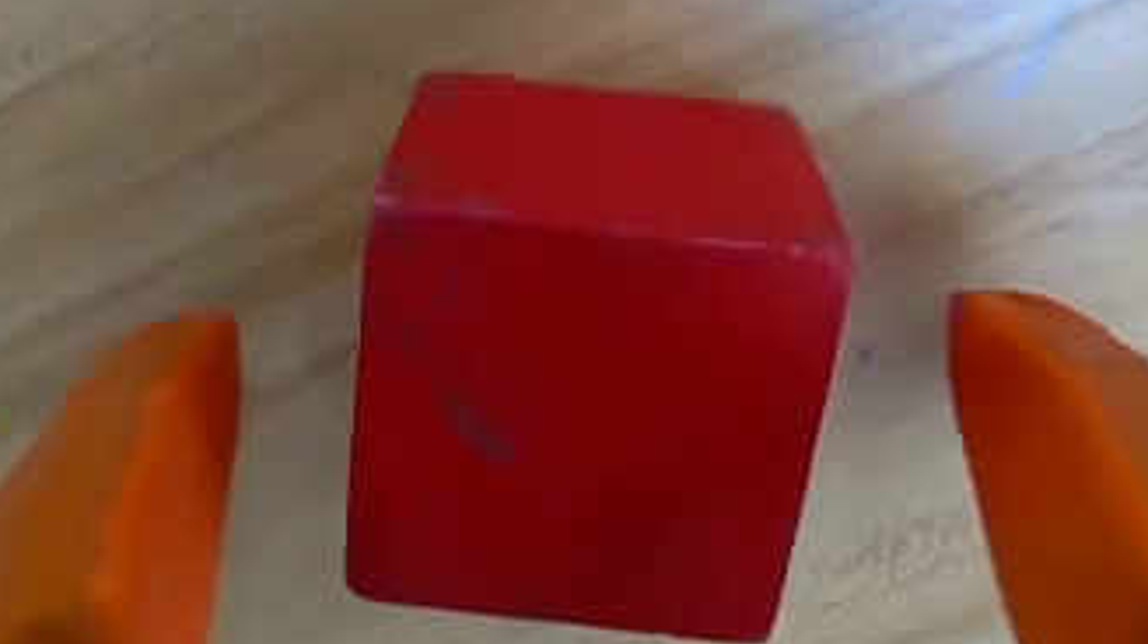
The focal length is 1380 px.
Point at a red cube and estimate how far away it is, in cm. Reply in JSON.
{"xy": [593, 351], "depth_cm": 11.5}
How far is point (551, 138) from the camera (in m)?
0.130
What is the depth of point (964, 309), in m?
0.138
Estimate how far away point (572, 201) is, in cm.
11.5
